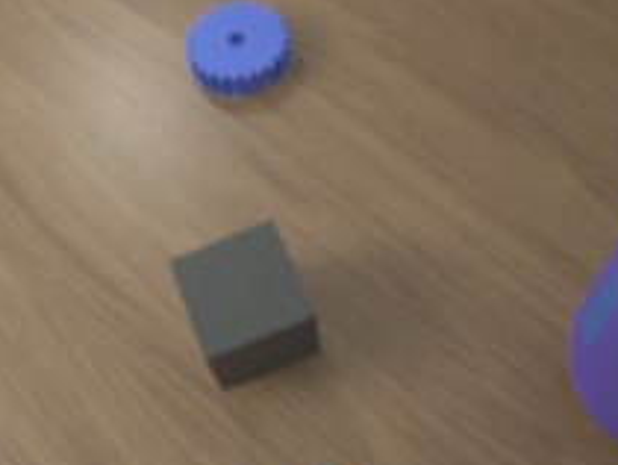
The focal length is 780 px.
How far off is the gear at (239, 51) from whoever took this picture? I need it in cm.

29.8 cm

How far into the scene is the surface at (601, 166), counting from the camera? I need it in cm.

28.0 cm

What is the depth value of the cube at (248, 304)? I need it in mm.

226 mm

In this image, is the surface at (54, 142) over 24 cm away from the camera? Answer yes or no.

yes

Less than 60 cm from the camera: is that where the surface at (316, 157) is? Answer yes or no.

yes

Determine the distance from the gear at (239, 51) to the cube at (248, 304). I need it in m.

0.118 m

